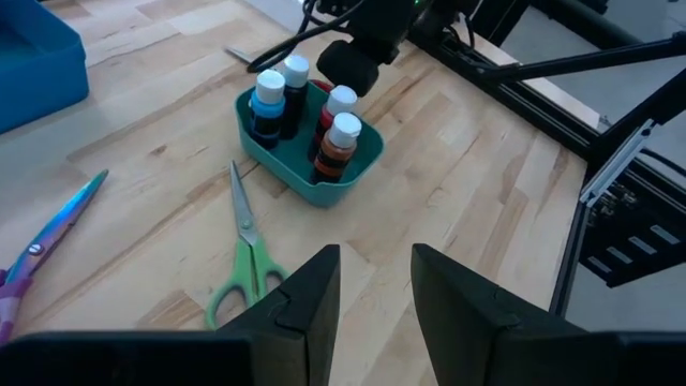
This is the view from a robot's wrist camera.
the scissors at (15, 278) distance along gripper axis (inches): 5
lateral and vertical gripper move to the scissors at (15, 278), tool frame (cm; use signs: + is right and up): -26, -9
